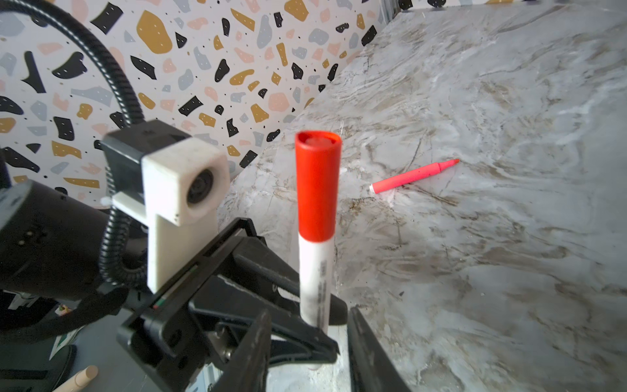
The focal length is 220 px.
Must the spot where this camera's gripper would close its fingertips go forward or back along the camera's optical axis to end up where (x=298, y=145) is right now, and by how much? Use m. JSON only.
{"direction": "back", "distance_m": 0.022}

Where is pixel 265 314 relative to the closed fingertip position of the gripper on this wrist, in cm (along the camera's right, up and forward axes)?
(-1.6, 0.5, -0.6)

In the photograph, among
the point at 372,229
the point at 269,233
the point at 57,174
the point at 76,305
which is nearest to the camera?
the point at 76,305

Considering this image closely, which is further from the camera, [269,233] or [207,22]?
[207,22]

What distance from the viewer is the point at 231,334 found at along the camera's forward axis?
136 millimetres

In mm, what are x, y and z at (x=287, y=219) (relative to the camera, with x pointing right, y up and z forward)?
(-39, -44, 414)

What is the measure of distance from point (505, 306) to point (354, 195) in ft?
0.71

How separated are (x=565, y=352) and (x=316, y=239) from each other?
0.821 feet

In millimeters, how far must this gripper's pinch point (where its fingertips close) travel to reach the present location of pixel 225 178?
77

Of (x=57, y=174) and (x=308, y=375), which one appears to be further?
(x=57, y=174)

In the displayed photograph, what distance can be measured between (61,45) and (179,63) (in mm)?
183

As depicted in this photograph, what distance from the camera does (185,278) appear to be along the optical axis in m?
0.13

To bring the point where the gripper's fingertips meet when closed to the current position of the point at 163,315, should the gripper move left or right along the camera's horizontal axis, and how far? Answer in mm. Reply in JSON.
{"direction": "left", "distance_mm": 74}

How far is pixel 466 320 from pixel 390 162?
0.22 m

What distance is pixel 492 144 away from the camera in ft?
0.97

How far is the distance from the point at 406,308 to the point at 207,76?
582 millimetres

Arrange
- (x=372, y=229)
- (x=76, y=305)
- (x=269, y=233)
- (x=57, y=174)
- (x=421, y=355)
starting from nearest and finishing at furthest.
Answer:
(x=76, y=305)
(x=421, y=355)
(x=372, y=229)
(x=269, y=233)
(x=57, y=174)

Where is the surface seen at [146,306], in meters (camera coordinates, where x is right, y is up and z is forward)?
(-0.088, -0.058, 0.120)

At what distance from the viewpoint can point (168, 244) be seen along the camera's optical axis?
12.0cm

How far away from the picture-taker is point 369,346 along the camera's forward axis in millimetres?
71

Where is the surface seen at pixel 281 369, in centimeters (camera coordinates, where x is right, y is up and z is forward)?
(-3.4, -21.1, 28.3)

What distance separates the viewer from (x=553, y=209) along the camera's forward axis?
23.0 centimetres

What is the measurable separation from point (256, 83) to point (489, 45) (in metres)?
0.49

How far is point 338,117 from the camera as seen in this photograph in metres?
0.50

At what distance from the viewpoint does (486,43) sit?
392mm

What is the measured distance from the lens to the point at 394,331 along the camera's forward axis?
0.803 feet

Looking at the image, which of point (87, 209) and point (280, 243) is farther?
point (280, 243)
